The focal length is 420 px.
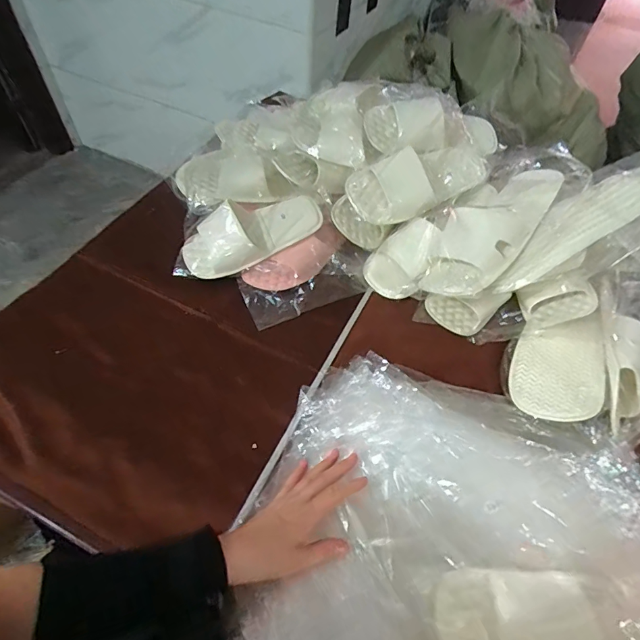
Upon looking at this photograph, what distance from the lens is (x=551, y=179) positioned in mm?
618

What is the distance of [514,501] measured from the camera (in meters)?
0.451

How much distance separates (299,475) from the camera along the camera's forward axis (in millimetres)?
492

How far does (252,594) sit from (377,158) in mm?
630

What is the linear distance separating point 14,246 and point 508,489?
79.00 inches

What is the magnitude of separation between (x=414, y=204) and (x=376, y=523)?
1.552ft

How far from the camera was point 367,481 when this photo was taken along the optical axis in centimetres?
47.6

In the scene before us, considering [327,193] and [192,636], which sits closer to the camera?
[192,636]

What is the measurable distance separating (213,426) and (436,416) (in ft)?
0.919

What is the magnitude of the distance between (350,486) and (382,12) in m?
1.886

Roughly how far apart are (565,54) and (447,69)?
2.206 feet

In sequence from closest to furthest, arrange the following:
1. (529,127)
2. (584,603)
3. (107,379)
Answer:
(584,603), (107,379), (529,127)

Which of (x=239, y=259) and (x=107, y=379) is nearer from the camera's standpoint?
(x=107, y=379)

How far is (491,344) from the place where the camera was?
627mm

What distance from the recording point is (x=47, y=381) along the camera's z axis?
1.884 ft

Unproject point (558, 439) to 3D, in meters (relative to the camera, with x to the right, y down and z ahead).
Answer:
(0.304, 0.152, 0.532)

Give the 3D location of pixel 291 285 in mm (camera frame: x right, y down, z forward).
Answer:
(-45, -54, 665)

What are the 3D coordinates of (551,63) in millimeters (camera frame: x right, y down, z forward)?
(964, -1071, 1743)

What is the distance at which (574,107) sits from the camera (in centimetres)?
172.3

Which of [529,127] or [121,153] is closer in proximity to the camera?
[529,127]

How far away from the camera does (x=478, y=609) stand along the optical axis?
15.10 inches

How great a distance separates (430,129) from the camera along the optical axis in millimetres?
683

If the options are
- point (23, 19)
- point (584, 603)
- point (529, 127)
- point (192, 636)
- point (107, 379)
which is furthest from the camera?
point (23, 19)
